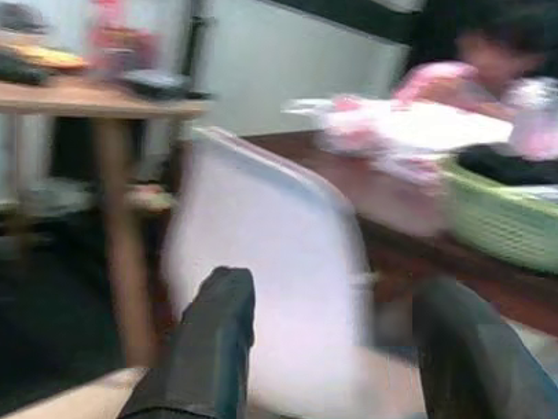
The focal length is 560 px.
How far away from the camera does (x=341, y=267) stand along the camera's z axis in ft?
2.162

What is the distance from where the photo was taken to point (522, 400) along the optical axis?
6.9 cm

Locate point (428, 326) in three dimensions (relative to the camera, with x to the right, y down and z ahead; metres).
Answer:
(0.022, 0.018, 0.084)

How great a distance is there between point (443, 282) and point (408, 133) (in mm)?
1079

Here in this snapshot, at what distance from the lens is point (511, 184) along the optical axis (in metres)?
0.784

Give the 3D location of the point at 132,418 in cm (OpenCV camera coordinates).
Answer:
(-1.8, 2.5, 6.6)

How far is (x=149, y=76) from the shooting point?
1068 millimetres

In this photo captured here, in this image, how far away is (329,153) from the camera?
1133mm

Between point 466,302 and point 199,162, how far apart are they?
0.741m

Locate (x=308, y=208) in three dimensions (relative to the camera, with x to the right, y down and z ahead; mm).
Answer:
(35, -1, 672)

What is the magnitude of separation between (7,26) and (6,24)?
0.59 inches

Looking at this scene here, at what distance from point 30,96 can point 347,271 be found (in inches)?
22.22

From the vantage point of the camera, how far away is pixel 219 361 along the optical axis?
73 mm

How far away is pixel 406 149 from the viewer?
44.07 inches

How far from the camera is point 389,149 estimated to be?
45.19 inches

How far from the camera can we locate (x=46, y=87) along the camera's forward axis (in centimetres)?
94.4
